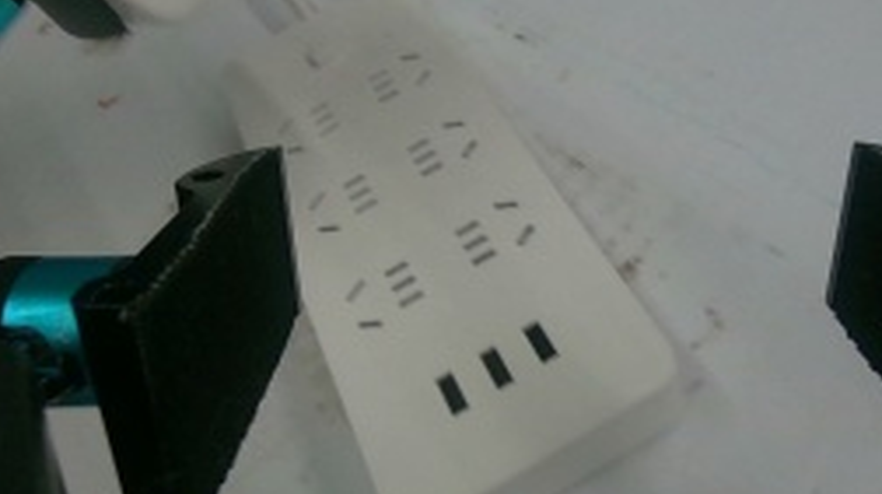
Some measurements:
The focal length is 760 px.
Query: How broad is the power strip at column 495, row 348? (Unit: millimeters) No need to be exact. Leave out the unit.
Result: 84
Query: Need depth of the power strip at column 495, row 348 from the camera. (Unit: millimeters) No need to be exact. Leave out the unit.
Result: 211
